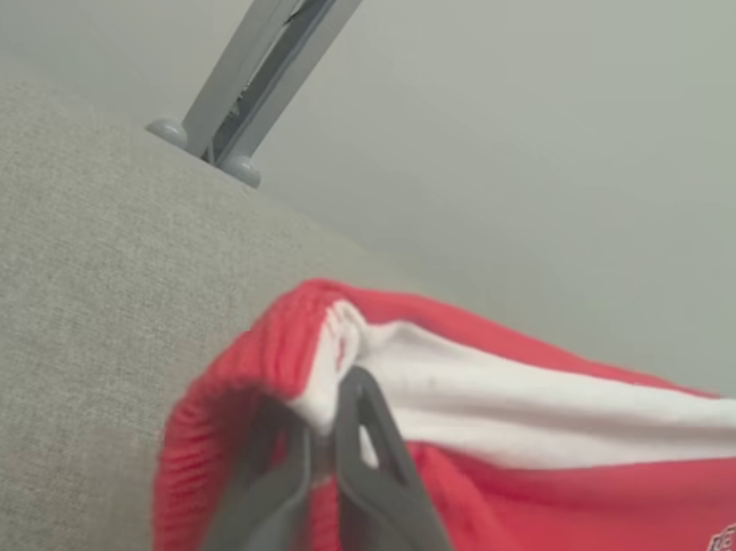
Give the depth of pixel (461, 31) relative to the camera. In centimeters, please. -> approximately 58.9 cm
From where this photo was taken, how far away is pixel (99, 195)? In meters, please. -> approximately 0.247 m
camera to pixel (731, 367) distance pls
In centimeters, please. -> approximately 89.1 cm
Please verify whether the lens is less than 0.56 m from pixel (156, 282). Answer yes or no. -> yes
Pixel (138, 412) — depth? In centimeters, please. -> approximately 18.1 cm
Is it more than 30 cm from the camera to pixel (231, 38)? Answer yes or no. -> yes
